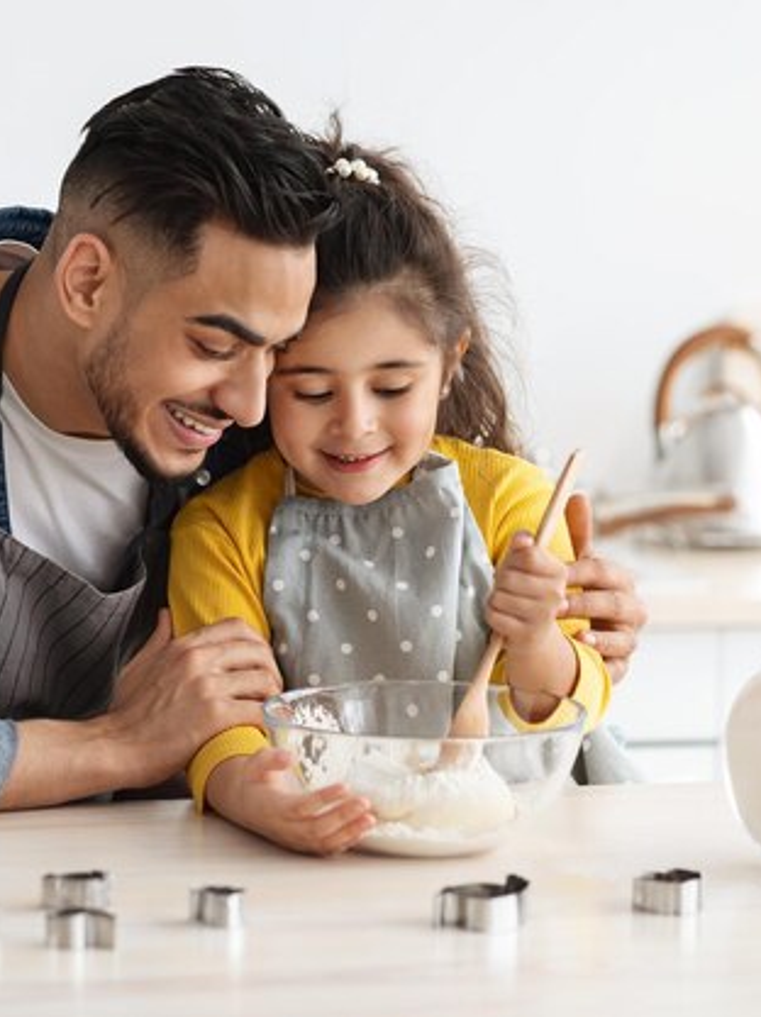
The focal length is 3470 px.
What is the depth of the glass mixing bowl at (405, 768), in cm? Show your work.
Opposite edges: (265, 725), (584, 725)
Actual span across the view ≈ 19.6 cm
Span in the image = 584 − 265 = 319 px
Distance = focal length × actual span / span in the image = 3470 × 19.6 / 319 = 213.2 cm
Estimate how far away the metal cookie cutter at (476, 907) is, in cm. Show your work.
Opposite edges: (434, 916), (525, 899)
Actual span across the view ≈ 5.3 cm
Span in the image = √((525 − 434)² + (916 − 899)²) = 93 px
Distance = focal length × actual span / span in the image = 3470 × 5.3 / 93 = 197.8 cm
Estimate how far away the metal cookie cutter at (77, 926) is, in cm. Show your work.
Opposite edges: (45, 928), (116, 928)
Actual span across the view ≈ 3.9 cm
Span in the image = 116 − 45 = 71 px
Distance = focal length × actual span / span in the image = 3470 × 3.9 / 71 = 190.6 cm
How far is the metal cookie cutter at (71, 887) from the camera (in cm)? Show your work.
Opposite edges: (40, 892), (110, 888)
Actual span across the view ≈ 4.0 cm
Span in the image = √((110 − 40)² + (892 − 888)²) = 70 px
Distance = focal length × actual span / span in the image = 3470 × 4.0 / 70 = 198.3 cm
